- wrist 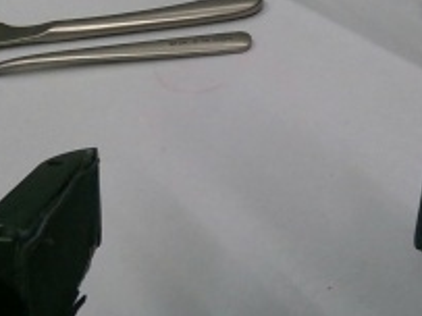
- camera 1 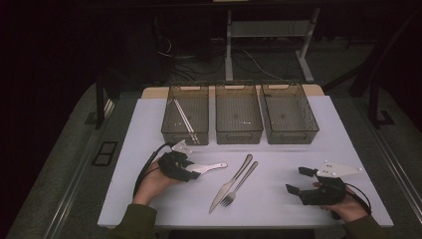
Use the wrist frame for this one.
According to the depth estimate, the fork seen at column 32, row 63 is 21.3 centimetres from the camera.
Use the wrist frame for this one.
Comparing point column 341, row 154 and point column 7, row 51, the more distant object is point column 7, row 51.
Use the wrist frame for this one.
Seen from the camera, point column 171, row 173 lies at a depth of 16.8 centimetres.
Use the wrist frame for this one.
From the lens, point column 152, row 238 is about 15.2 centimetres away.
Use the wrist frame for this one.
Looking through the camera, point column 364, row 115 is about 17.7 centimetres away.
